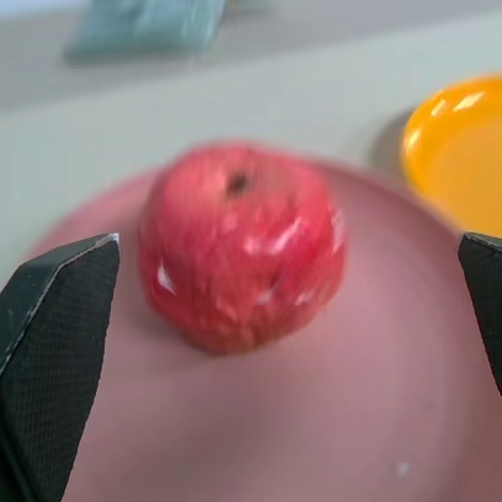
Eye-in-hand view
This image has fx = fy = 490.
Measure the width of the apple seen at x=243, y=244 from the image. (in cm) Digits only.

7.7

Camera-to-apple seen at x=243, y=244 range (cm)? Digits only.

16.5

